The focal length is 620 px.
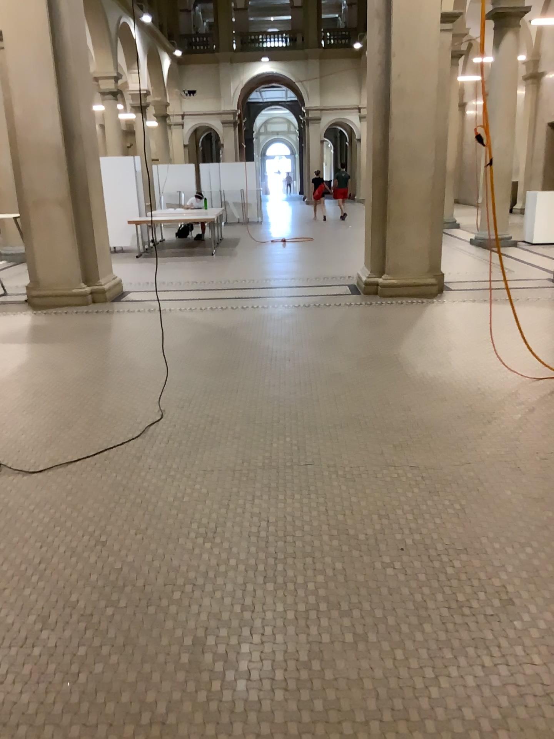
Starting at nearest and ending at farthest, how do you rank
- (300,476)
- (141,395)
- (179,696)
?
1. (179,696)
2. (300,476)
3. (141,395)

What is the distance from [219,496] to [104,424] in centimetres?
125

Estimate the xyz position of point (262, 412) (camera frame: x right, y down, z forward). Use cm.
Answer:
(-9, 34, 403)

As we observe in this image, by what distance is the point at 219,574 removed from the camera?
2430mm

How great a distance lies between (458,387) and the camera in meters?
4.31

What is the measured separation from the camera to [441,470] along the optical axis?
319 cm

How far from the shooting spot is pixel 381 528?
2.71 m

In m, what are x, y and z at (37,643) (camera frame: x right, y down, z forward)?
(-0.81, 0.96, 2.11)

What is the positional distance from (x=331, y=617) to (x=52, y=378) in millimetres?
3381

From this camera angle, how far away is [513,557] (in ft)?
8.07

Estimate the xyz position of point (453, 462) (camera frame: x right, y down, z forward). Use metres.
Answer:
(0.94, 0.53, 3.28)

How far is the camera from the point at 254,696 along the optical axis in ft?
6.14

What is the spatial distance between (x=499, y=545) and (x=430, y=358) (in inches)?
98.7

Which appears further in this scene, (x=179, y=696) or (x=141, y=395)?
(x=141, y=395)

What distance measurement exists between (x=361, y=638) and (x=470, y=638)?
36 centimetres

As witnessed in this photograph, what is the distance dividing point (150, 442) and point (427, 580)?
1890 mm

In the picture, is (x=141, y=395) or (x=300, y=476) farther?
(x=141, y=395)

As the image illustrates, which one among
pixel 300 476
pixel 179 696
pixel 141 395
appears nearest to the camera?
pixel 179 696

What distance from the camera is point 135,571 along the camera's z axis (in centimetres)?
246

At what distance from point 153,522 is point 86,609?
0.59 meters

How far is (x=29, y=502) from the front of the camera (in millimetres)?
3023

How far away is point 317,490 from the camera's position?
305 cm
